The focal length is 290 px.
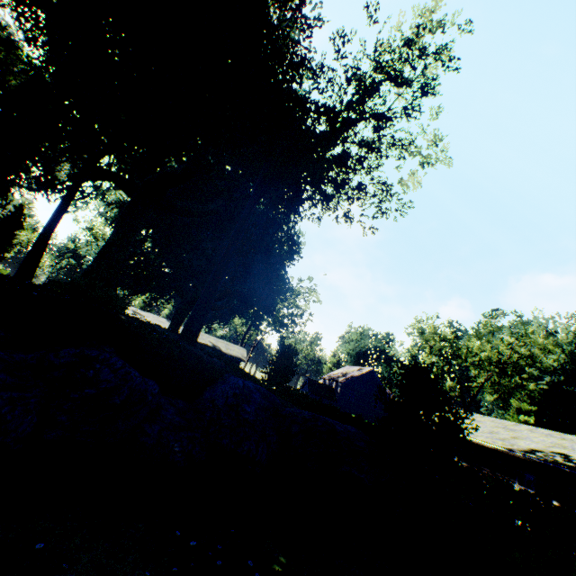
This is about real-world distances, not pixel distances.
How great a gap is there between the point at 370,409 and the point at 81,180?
53.2 metres

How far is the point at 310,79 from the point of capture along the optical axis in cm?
1748

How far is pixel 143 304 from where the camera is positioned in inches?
2608

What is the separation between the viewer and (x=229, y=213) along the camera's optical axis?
32188mm

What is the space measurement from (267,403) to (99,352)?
18.7 ft

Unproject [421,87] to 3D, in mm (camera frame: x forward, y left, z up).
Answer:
(12133, -5630, 8436)

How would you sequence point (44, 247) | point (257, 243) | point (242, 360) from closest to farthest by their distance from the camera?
point (44, 247) → point (257, 243) → point (242, 360)

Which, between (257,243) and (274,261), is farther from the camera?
(274,261)

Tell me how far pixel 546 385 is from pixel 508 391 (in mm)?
7430

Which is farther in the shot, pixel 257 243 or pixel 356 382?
pixel 356 382

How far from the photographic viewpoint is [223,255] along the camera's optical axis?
13938 mm

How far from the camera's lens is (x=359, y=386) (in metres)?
53.3

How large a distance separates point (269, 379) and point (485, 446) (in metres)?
21.2

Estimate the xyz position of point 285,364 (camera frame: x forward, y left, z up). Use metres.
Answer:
(34.34, 0.27, -9.18)

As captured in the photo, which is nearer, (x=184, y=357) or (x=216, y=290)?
(x=184, y=357)

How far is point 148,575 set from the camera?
386cm

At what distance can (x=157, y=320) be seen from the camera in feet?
153

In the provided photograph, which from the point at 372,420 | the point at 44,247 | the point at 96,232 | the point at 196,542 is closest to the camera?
the point at 196,542

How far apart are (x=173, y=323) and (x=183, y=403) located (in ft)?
104

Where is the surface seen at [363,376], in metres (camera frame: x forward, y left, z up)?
(53.88, -14.06, -16.58)

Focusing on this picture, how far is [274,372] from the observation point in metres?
33.6

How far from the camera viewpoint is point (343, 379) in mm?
53531

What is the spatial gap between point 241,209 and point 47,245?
17.7 m
